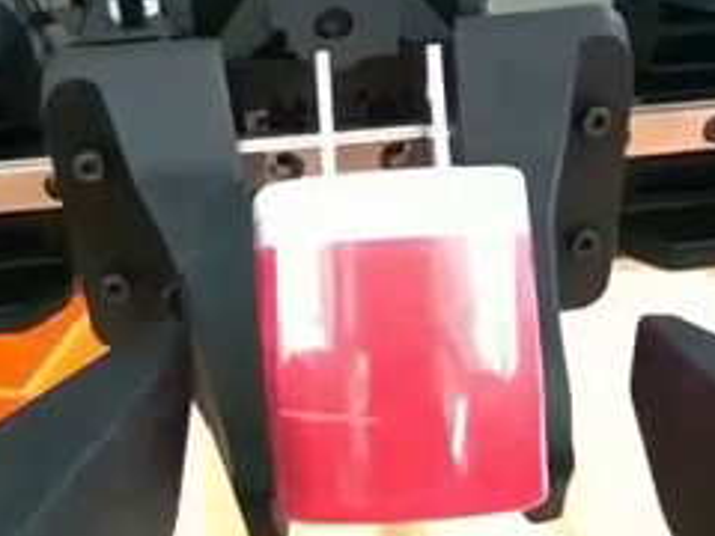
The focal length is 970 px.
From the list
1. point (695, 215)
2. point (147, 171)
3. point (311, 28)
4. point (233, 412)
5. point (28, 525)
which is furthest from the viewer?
point (695, 215)

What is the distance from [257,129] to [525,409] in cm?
9.1

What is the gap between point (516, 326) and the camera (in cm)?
9.6

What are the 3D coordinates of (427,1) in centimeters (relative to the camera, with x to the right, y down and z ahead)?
(1.3, -4.8, 17.3)

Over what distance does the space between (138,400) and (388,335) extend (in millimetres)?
24

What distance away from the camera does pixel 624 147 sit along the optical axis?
16.2cm

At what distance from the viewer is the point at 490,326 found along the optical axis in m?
0.095

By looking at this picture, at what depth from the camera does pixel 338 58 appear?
0.169m

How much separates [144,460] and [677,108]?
0.125 meters

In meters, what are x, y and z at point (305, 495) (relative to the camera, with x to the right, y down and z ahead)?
(-0.005, 0.023, 0.099)

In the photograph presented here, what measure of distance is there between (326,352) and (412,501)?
0.66 inches

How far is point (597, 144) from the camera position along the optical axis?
16.1 cm

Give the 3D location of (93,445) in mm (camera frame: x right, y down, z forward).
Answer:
(-21, 14, 77)

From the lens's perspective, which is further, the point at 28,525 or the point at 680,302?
the point at 680,302

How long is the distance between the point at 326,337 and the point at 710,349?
37 millimetres

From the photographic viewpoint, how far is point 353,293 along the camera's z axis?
0.092 metres

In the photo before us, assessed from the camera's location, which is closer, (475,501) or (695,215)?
(475,501)

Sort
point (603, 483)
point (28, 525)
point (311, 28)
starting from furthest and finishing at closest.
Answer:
1. point (603, 483)
2. point (311, 28)
3. point (28, 525)

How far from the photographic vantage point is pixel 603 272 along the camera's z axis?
17.6 centimetres

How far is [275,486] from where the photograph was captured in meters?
0.104

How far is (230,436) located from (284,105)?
75mm

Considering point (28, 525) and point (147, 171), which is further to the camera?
point (147, 171)

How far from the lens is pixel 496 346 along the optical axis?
0.311ft
